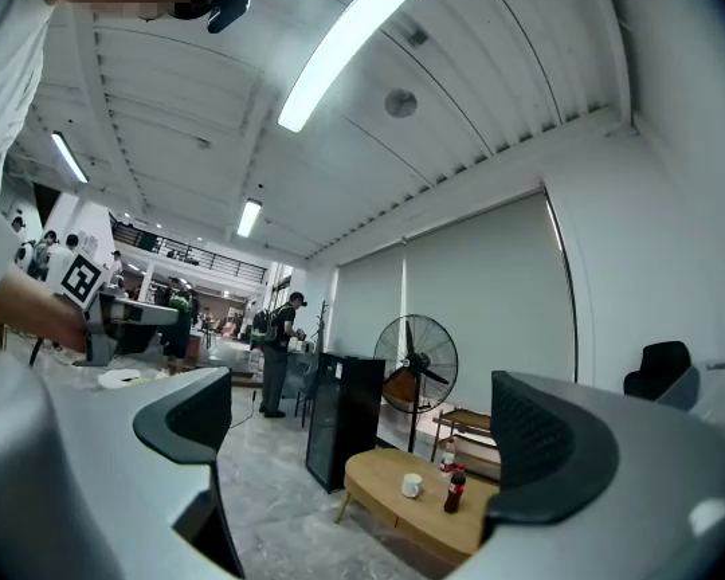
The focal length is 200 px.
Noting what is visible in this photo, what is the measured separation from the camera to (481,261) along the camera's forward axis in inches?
71.69

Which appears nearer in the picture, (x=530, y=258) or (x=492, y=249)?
(x=530, y=258)

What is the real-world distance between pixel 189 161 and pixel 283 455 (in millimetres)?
3403

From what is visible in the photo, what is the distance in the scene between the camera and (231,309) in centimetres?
472.5

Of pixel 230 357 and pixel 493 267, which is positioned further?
pixel 230 357

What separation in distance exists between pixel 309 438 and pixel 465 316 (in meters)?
1.76

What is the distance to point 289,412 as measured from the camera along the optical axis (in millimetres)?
2602

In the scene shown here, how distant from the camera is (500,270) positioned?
1.66 m

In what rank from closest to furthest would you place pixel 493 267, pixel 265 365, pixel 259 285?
pixel 493 267
pixel 265 365
pixel 259 285

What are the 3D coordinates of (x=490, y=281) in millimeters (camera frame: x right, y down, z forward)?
(1182, -70, 1716)

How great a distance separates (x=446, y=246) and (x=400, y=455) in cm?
201.3

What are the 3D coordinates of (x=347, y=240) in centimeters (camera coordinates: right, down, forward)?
(-26.4, -84.8, 344.3)

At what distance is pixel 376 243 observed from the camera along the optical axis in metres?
3.03

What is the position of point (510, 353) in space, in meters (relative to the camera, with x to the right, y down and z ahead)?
(1.208, 0.529, 1.438)

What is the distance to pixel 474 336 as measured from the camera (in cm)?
173.3

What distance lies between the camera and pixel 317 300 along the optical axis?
4054 mm

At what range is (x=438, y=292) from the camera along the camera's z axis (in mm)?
2151

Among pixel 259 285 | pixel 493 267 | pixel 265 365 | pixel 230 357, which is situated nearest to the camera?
pixel 493 267

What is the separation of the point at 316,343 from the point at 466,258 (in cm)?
256.2

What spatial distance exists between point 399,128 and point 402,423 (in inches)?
103.72

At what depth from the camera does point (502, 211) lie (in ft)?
5.60

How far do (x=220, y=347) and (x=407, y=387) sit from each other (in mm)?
4764

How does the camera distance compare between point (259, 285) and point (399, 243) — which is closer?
point (399, 243)
